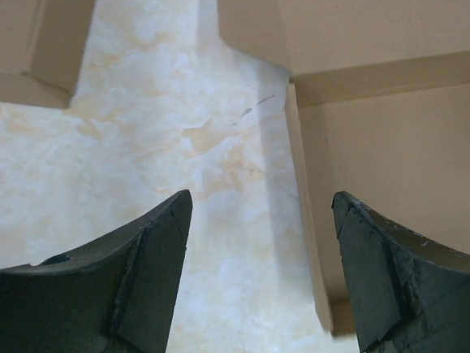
How far does the hand need to go straight ahead to be even with the box at column 424, row 35?
Options: 95 centimeters | 15 centimeters | 28 centimeters | 52 centimeters
-> 15 centimeters
Left/right offset of the box at column 424, row 35 with respect to the end effector?
Options: right by 12 centimeters | left by 12 centimeters
-> right by 12 centimeters
